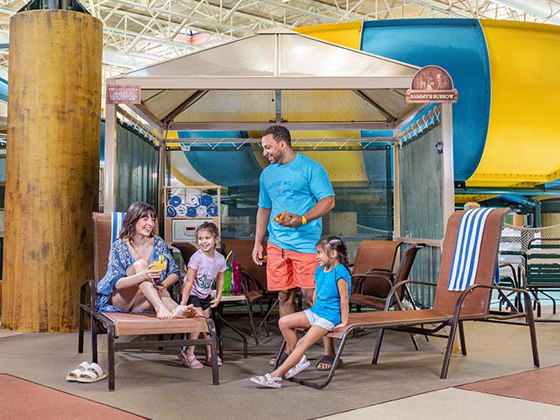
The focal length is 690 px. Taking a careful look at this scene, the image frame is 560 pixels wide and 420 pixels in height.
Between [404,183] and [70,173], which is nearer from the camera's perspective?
[70,173]

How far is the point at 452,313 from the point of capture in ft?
13.3

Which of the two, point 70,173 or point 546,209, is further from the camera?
point 546,209

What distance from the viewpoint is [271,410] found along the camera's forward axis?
3102 millimetres

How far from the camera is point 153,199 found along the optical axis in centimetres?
699

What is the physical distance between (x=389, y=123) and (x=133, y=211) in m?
3.74

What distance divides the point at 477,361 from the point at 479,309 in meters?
0.46

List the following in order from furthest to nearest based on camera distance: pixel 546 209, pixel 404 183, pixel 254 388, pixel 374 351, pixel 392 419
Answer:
1. pixel 546 209
2. pixel 404 183
3. pixel 374 351
4. pixel 254 388
5. pixel 392 419

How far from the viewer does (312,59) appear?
5248 millimetres

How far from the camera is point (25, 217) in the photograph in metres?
5.49

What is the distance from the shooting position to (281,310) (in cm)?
434

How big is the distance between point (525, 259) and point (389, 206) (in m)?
1.47

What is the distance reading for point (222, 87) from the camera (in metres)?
5.06

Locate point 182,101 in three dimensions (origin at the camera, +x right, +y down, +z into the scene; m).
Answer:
(-0.93, -1.03, 6.52)

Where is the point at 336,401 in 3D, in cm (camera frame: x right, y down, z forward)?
(27, 91, 329)

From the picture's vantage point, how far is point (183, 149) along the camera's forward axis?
7.53 meters

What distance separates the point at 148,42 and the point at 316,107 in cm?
1492

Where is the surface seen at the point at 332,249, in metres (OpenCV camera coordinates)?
(0.27, 0.20, 3.59)

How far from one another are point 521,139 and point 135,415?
21.7ft

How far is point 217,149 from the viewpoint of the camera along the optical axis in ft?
25.2

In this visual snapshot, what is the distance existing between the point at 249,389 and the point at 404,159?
3.72 m

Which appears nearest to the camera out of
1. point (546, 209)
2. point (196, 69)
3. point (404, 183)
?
point (196, 69)

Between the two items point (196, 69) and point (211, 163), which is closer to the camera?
point (196, 69)
